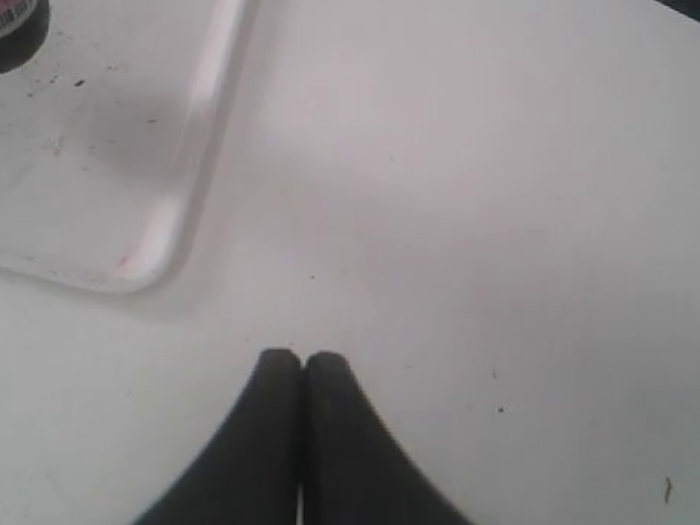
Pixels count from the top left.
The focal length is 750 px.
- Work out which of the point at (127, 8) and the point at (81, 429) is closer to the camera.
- the point at (81, 429)
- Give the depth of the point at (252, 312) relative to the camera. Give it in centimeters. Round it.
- around 41 cm
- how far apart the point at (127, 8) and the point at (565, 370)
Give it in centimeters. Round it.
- around 35 cm
